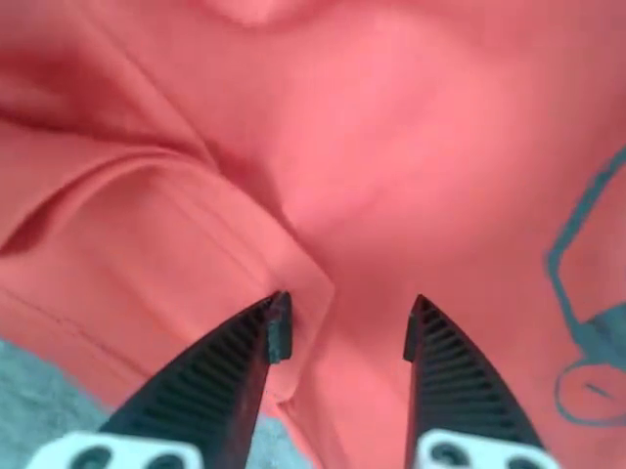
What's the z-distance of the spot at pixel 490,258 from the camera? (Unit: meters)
0.132 meters

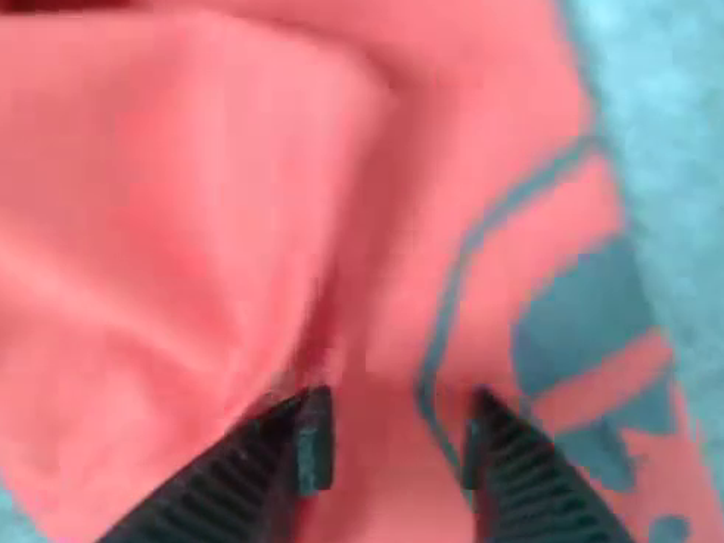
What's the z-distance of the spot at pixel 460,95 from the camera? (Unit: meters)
0.120 meters

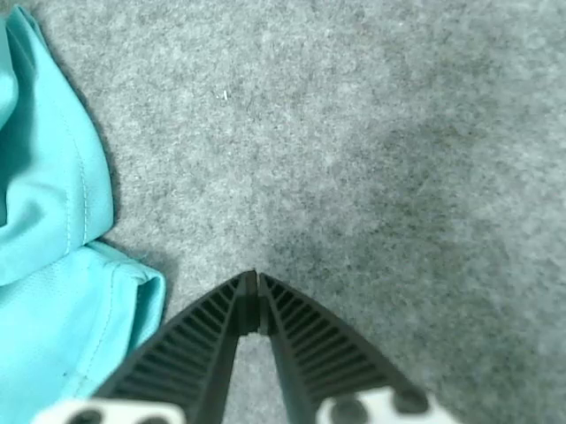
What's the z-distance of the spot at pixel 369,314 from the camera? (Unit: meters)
0.139 meters

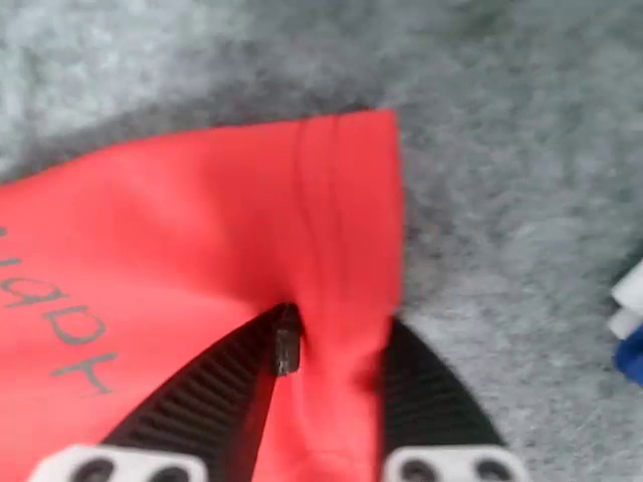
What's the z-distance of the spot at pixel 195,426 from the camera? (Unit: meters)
0.085 meters

